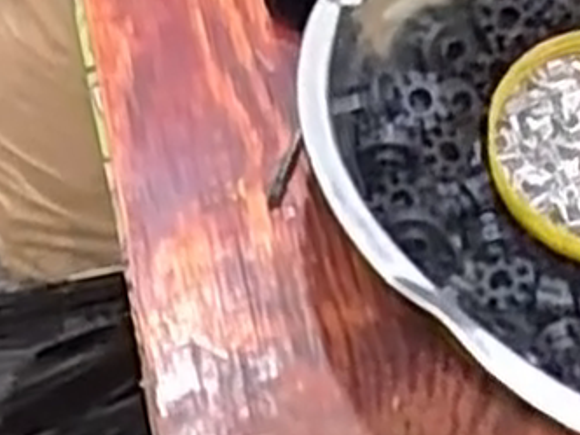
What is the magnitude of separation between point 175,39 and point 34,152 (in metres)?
0.727

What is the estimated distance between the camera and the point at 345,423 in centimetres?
40.6

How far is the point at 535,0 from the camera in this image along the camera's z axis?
17.61 inches

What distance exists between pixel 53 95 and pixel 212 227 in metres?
0.690

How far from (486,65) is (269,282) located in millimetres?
104

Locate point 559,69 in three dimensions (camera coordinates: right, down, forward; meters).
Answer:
(0.089, -0.049, 0.441)

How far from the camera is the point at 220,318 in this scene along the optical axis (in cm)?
42.2

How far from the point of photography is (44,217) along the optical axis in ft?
4.028

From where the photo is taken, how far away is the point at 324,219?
0.437 metres

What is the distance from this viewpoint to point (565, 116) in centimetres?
43.0

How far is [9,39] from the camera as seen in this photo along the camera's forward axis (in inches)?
43.54

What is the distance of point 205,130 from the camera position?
0.448 meters

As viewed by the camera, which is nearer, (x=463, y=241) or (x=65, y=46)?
(x=463, y=241)

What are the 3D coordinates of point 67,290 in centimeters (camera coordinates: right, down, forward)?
(-20.0, 6.6, 122.2)

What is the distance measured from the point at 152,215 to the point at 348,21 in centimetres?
8.8

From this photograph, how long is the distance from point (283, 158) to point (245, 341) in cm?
6.6

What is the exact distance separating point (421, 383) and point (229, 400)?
6.0 centimetres

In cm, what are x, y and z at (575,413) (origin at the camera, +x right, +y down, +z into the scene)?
(7.3, 5.0, 34.1)

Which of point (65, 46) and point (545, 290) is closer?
point (545, 290)

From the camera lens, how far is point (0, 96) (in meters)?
1.160
